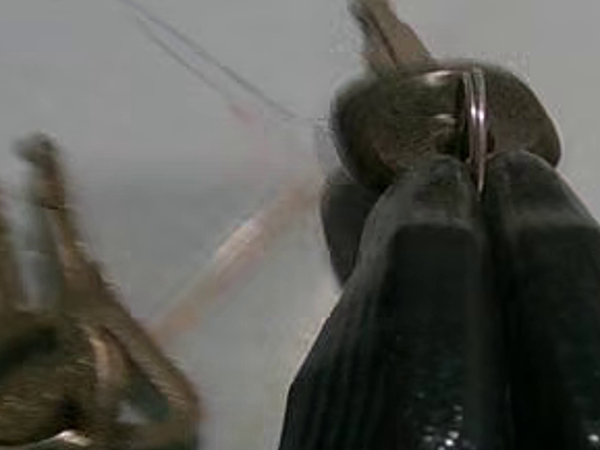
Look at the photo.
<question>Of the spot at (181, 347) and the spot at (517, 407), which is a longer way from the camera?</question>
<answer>The spot at (181, 347)</answer>
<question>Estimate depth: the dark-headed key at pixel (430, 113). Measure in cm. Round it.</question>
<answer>About 12 centimeters</answer>
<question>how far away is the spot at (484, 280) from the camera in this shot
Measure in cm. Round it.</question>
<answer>About 7 centimeters</answer>
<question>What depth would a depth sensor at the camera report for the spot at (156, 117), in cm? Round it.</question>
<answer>About 14 centimeters</answer>
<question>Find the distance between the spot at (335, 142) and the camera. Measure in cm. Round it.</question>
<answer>About 13 centimeters</answer>
